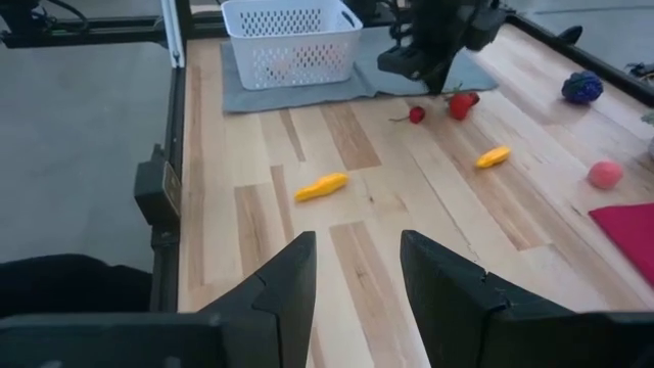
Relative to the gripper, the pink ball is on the right.
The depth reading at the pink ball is 39 cm.
